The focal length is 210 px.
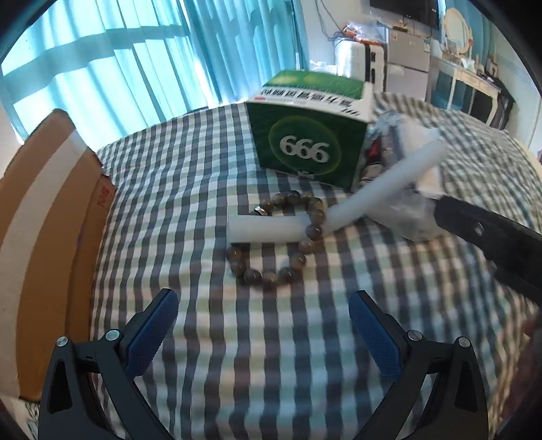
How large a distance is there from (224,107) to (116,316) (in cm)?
28.2

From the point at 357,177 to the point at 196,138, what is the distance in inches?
7.74

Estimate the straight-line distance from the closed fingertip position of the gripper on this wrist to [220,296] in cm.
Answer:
3.0

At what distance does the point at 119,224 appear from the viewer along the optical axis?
191mm

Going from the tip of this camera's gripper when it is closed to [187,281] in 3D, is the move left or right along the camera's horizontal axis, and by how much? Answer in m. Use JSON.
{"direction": "left", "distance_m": 0.055}

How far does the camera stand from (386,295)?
4.59 inches

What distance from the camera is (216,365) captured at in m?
0.109

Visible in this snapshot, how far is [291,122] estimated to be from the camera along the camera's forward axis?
0.132m

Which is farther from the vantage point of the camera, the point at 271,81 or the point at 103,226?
the point at 103,226

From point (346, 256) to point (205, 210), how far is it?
0.394 feet

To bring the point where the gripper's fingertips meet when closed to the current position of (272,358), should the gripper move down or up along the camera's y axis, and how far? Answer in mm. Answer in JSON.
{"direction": "down", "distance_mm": 42}

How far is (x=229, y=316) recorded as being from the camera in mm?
126

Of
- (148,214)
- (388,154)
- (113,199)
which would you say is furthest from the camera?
(113,199)

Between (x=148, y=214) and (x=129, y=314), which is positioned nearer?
(x=129, y=314)

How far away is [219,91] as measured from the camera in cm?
153.7

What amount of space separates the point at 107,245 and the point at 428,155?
301 mm

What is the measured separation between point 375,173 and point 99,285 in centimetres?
27.5

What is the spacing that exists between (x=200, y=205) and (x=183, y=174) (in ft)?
0.191

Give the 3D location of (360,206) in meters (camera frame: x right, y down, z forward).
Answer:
(0.068, -0.018, 0.134)

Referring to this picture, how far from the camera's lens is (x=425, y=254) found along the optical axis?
124mm

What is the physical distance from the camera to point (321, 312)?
12.1 cm

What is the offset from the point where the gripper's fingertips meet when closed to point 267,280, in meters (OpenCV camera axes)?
(0.003, -0.002, 0.006)

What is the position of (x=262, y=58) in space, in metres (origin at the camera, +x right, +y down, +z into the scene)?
(-0.003, -1.440, 1.286)

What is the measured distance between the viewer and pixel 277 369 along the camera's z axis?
10.6cm

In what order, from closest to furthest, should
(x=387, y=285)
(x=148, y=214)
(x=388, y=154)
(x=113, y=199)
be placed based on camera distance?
(x=387, y=285), (x=388, y=154), (x=148, y=214), (x=113, y=199)

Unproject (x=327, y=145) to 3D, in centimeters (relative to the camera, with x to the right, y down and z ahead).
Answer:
(4.6, -6.2, 13.5)
